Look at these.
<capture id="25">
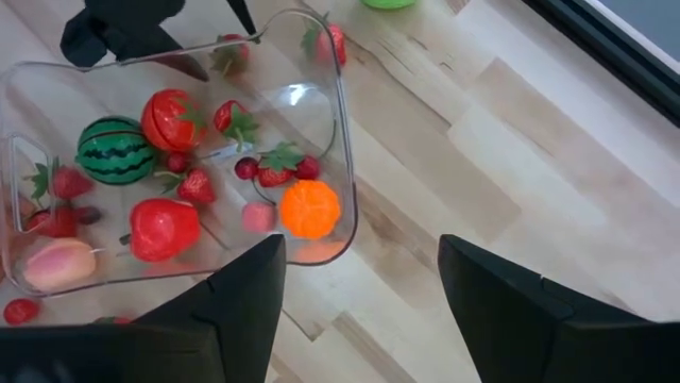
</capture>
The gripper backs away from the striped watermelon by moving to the right.
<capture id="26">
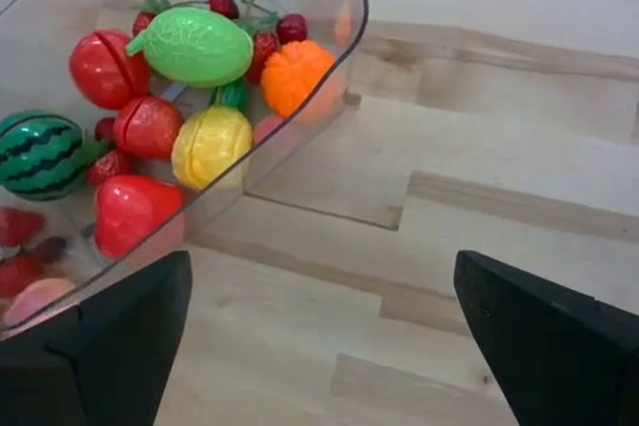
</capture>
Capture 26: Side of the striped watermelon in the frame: left.
